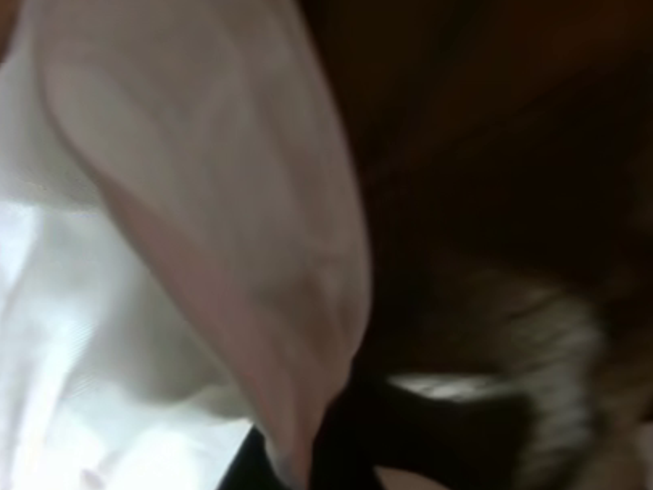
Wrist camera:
depth of point (271, 295) (mm)	97
measured distance point (221, 189) to point (602, 452) (mm)	80
point (221, 189) distance from lens (mm)	93
distance camera to point (389, 308) (mm)	94
point (602, 452) depth (mm)	91
depth at point (237, 239) (mm)	95
depth of point (610, 440) (mm)	90
